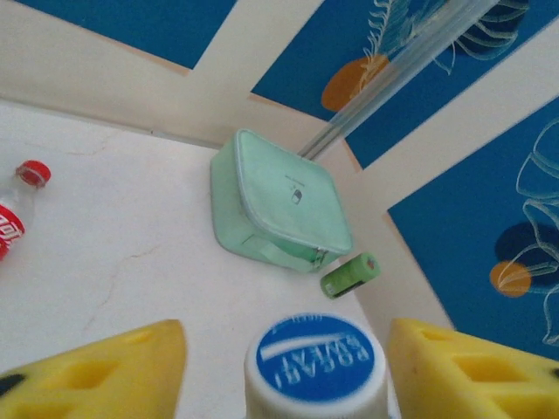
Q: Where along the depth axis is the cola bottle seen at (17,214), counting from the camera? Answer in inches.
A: The depth is 13.1 inches.
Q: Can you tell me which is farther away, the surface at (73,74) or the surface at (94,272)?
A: The surface at (73,74) lies farther out.
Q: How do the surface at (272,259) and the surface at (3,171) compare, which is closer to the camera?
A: The surface at (3,171) is nearer.
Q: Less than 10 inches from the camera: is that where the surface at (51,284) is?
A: no
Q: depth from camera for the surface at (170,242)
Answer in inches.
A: Looks like 19.6 inches.
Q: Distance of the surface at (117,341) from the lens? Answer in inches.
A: 3.1 inches from the camera.
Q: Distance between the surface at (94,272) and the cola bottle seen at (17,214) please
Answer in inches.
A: approx 4.2 inches
